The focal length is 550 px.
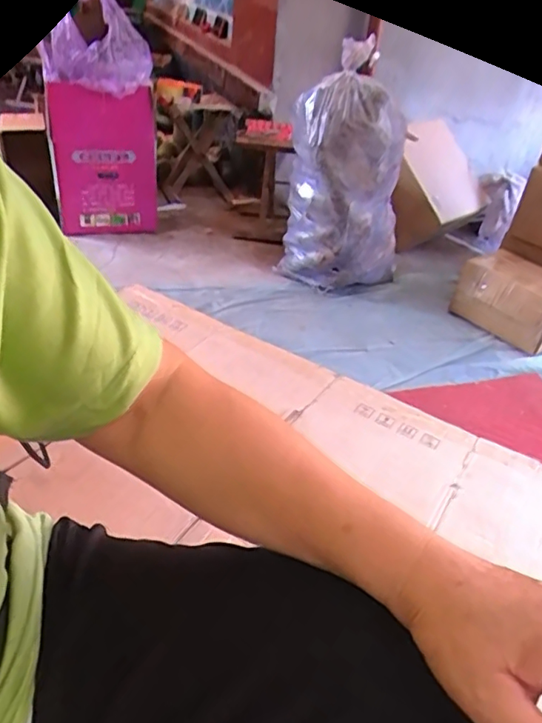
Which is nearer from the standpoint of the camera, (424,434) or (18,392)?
(18,392)

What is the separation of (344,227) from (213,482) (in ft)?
3.933

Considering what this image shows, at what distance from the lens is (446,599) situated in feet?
0.825

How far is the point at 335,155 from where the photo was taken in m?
1.395

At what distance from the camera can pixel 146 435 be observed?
0.332m

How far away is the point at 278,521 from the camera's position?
30.4cm

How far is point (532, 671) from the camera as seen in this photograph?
0.715ft

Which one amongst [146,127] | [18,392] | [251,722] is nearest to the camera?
[18,392]

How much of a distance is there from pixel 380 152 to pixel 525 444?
0.786 metres

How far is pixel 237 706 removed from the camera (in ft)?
1.098

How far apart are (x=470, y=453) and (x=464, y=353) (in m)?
0.392

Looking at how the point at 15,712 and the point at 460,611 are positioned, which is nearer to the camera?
the point at 460,611

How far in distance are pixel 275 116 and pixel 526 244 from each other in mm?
899

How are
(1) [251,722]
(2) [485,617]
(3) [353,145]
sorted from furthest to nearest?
(3) [353,145] > (1) [251,722] > (2) [485,617]

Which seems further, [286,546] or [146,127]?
[146,127]

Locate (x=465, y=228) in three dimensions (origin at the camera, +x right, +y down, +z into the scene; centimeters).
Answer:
(78.1, -53.4, 222.2)

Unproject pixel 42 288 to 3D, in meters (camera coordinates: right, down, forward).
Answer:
(-0.113, -0.036, 0.273)

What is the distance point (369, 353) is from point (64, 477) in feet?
2.450

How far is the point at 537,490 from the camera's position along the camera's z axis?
1.023 meters

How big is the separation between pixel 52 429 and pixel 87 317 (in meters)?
0.069

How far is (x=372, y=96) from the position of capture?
4.365 feet

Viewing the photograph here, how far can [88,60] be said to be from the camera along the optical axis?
4.730 feet

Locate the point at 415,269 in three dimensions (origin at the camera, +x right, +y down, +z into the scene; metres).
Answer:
(0.473, -0.303, 1.818)
